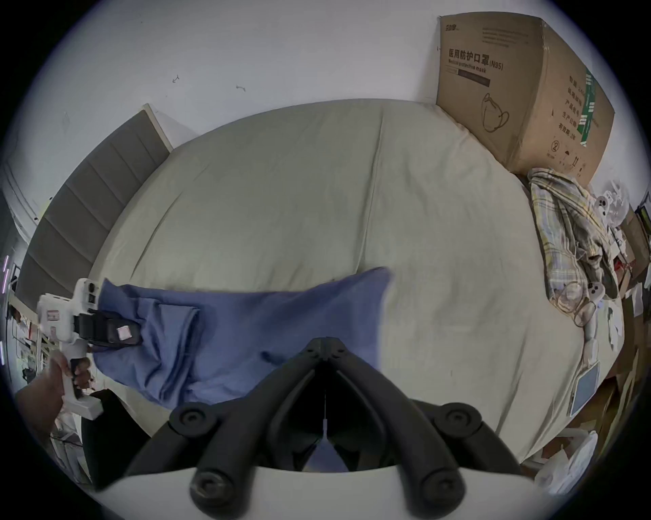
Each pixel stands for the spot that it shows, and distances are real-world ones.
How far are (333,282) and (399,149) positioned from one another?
1.173ft

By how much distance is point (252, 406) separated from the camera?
0.161 feet

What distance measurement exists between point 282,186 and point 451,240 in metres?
0.31

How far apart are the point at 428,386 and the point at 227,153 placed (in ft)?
2.34

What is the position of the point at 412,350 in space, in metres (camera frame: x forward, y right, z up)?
(0.179, 0.093, -0.097)

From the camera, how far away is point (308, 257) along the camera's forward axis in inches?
10.02

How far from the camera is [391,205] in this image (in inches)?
11.23

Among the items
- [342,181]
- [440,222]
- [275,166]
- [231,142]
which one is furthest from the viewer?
[231,142]

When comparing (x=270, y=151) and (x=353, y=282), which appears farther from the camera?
(x=270, y=151)

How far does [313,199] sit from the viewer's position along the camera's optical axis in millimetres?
313

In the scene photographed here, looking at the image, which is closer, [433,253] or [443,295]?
[443,295]

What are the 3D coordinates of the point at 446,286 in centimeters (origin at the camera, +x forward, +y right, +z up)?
(20.8, 15.1, -3.3)

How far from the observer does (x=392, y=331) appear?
193 millimetres

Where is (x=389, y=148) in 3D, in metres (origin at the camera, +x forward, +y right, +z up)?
(0.380, 0.146, 0.257)

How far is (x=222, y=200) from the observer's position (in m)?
0.35

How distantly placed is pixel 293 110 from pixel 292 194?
23.69 inches

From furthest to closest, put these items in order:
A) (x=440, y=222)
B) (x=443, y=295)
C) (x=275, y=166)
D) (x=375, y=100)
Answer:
(x=375, y=100)
(x=275, y=166)
(x=440, y=222)
(x=443, y=295)

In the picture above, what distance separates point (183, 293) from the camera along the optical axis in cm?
24.6

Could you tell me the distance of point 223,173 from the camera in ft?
1.38

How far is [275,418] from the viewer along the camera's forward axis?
0.150 ft

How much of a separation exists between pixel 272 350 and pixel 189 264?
21.7 cm

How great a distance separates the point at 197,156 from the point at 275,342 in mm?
753

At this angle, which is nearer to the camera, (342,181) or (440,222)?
(440,222)
